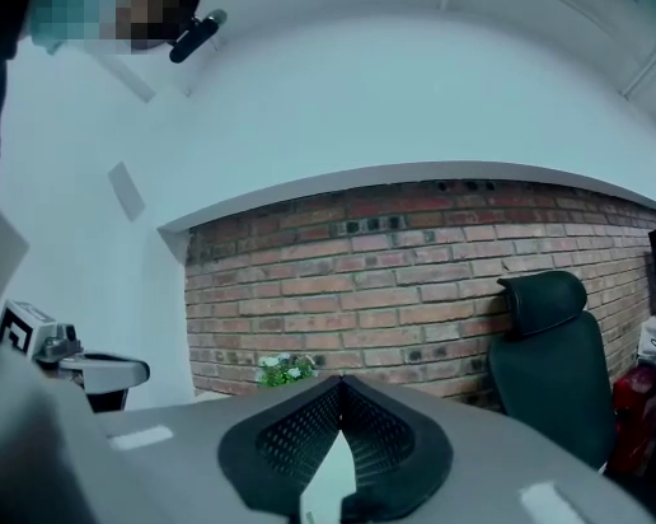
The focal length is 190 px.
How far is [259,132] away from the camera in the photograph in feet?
1.96

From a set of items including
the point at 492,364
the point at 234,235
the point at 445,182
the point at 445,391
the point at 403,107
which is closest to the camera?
the point at 492,364

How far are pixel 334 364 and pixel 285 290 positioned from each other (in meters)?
0.28

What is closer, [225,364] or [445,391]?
[445,391]

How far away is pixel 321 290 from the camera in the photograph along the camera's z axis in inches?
23.31

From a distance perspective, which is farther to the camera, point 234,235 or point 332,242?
point 234,235

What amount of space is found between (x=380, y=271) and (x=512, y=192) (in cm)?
57.9

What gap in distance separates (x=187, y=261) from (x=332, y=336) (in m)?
0.71

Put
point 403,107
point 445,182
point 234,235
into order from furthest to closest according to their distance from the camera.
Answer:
point 234,235 → point 445,182 → point 403,107

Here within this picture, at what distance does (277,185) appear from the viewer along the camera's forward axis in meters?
0.54

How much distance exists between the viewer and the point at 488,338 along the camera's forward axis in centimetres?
43.6

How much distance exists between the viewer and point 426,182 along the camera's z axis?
0.58m

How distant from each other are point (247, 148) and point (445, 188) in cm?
67.7

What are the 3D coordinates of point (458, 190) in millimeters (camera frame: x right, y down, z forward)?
(432, -252, 554)

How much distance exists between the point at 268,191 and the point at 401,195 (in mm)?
416

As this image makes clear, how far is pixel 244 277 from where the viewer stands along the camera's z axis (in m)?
0.67

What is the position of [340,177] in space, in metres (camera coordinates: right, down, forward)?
(0.032, -0.238, 0.524)

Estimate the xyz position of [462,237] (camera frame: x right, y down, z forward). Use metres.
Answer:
(0.416, -0.086, 0.523)

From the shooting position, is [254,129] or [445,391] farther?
[254,129]

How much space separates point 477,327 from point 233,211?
0.88 m

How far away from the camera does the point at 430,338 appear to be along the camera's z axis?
0.48m

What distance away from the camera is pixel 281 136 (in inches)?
22.40

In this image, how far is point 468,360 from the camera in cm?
43.9
